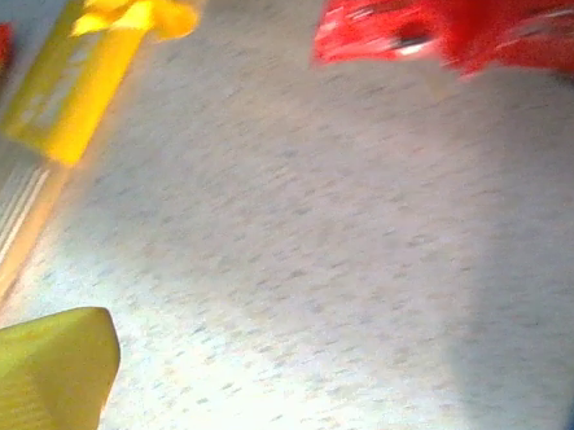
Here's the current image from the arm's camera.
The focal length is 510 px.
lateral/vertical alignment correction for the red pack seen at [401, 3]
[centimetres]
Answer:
You point straight at the red pack seen at [401, 3] after moving 1.6 centimetres right and 3.0 centimetres up.
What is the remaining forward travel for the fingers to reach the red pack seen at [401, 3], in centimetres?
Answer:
In the gripper's forward direction, the gap from the tips to the red pack seen at [401, 3] measures 15.3 centimetres.
